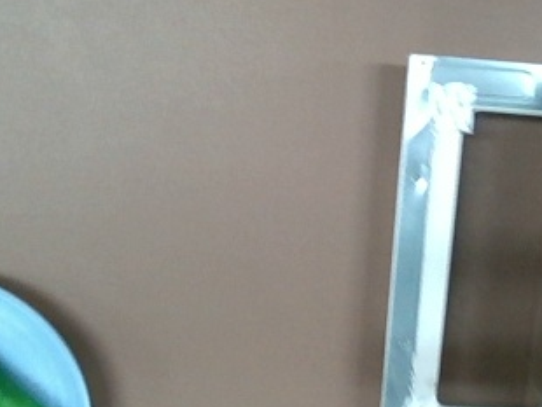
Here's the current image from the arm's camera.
How far is the surface at x=504, y=360 from me, looking through this camera?
51.7cm.
Compute the depth of the open door at x=409, y=268 in camera coordinates.
47.8cm.
Let me know the depth of the surface at x=523, y=16.
48.8cm.
If you measured straight from the open door at x=409, y=268 to the surface at x=48, y=194 with a ruler, what would you get?
27.2cm.
What's the length of the vector from the surface at x=471, y=168 to the surface at x=523, y=16?
11.9cm.
Find the depth of the surface at x=231, y=315.
52.9cm.
